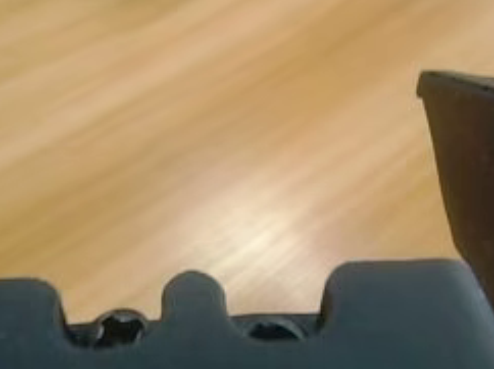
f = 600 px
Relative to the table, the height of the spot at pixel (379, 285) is 10.9 inches.
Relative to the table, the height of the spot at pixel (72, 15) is 0.0 inches.
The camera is 12.9 inches above the table.
